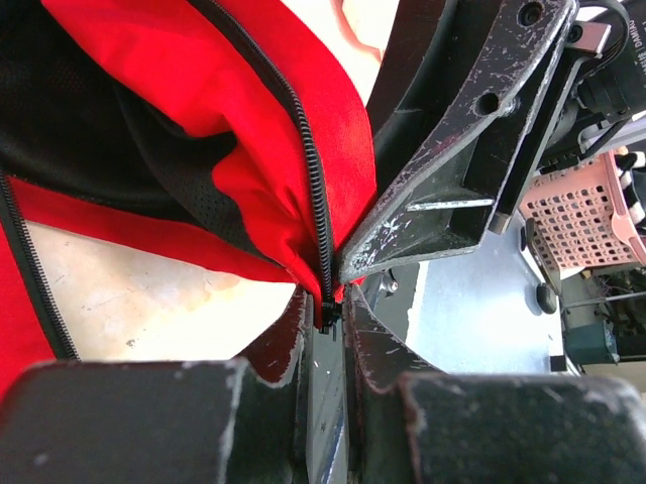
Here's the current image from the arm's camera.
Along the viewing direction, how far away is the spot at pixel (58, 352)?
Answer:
16.8 cm.
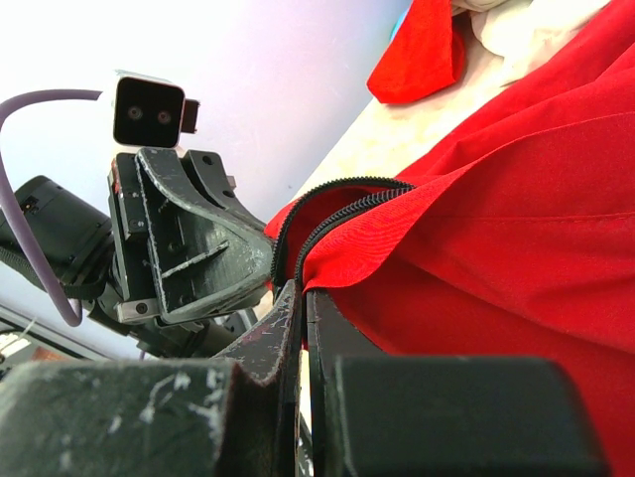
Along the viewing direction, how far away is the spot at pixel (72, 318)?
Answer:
27.0 cm.
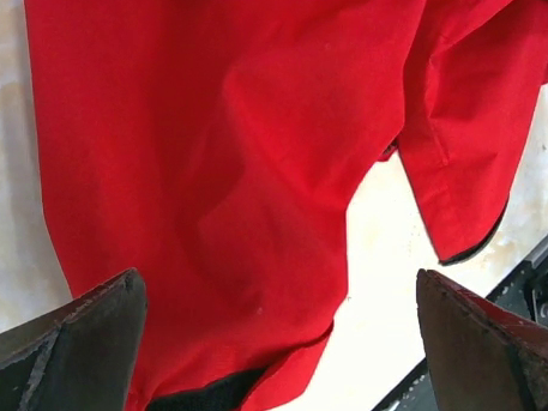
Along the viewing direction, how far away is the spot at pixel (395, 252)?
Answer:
30.1 cm.
